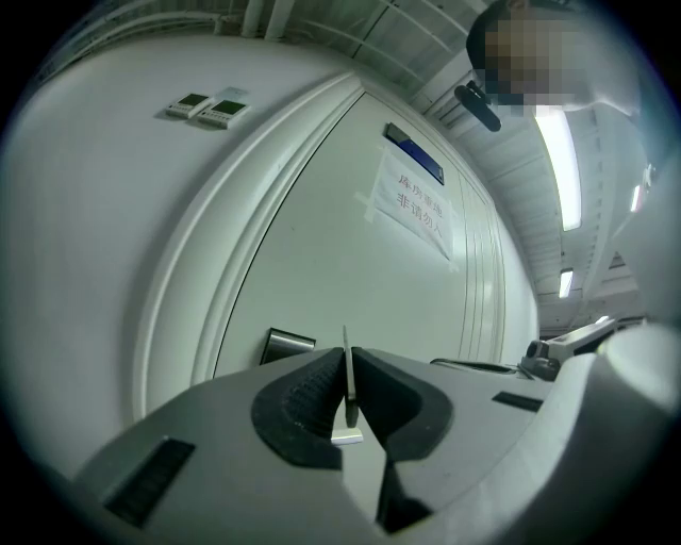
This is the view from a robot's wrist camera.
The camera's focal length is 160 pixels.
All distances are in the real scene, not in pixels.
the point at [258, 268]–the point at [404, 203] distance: 36cm.
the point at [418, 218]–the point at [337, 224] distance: 24cm.
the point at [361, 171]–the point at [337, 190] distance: 9cm.
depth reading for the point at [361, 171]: 34cm.
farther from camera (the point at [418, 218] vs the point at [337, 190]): The point at [418, 218].
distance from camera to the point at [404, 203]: 38cm.
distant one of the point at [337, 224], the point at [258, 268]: The point at [337, 224].
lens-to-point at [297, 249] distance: 25cm.
